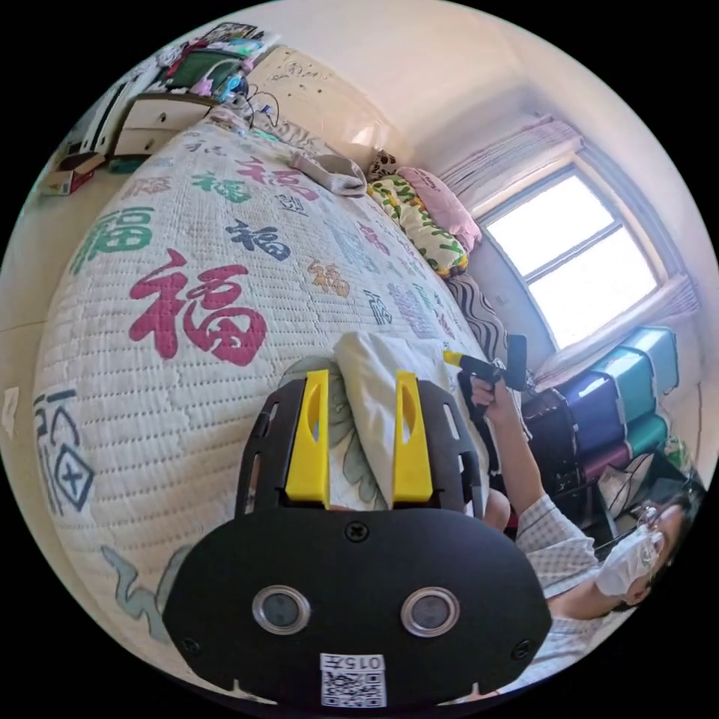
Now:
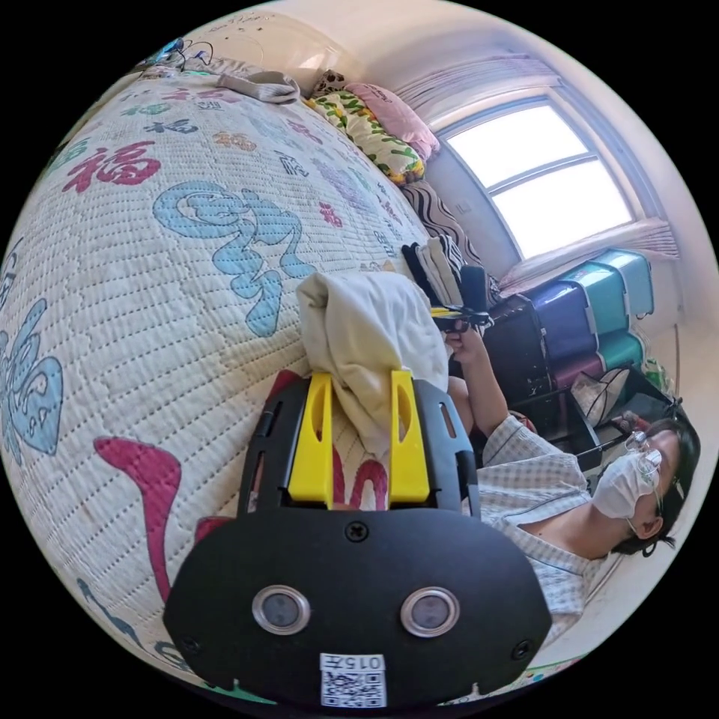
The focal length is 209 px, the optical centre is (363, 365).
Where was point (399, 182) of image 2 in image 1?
[445, 275]
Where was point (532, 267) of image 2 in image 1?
[566, 357]
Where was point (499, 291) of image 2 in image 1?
[534, 385]
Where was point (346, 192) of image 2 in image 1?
[417, 327]
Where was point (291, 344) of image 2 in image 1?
hidden
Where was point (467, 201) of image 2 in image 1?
[506, 293]
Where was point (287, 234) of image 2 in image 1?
hidden
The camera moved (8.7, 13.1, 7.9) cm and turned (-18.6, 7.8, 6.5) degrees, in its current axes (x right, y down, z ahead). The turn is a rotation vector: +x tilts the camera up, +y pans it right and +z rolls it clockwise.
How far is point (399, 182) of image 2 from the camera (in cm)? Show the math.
Same point in image 1: (445, 275)
Lens distortion: too large to triangulate
Depth: about 121.4 cm
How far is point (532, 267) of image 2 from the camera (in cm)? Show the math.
Same point in image 1: (566, 357)
Lens distortion: too large to triangulate
Depth: about 123.5 cm
